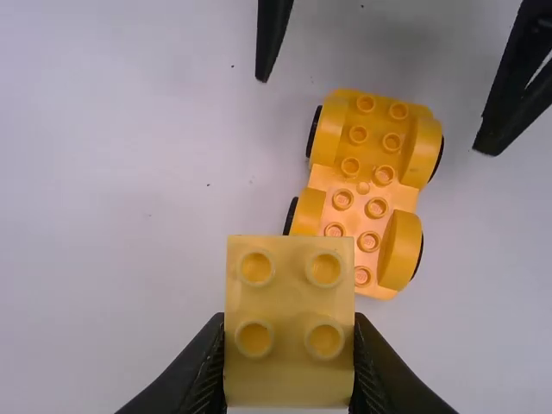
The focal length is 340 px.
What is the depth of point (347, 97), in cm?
16.2
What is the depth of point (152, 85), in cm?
19.2
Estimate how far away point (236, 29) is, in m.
0.196
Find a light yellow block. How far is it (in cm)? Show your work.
Position in the image: (290, 285)
Opposite edges: (225, 320), (354, 322)
Size in the image = √((354 − 225)² + (322 − 320)²) = 129 px
Actual size ≈ 3.2 cm
Distance from the camera = focal length × actual size / size in the image = 340 × 3.2 / 129 = 8.4 cm
